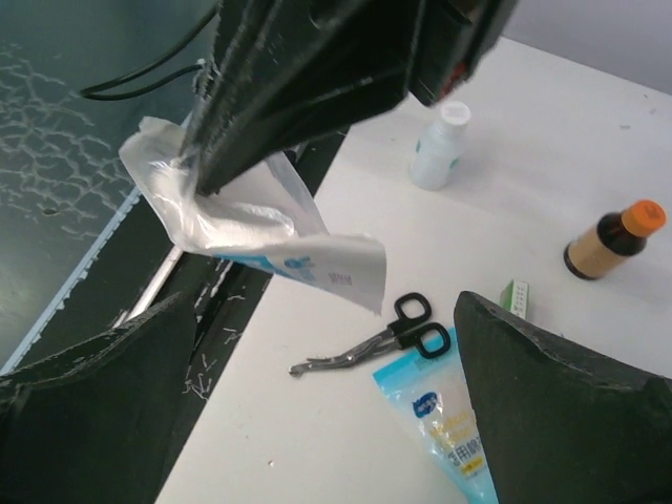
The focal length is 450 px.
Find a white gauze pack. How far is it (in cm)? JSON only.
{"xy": [253, 225], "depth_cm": 14.4}
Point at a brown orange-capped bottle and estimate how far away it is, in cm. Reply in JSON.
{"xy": [612, 242], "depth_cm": 39.6}
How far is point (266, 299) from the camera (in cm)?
42.0
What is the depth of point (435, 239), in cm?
46.0
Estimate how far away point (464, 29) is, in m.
0.113
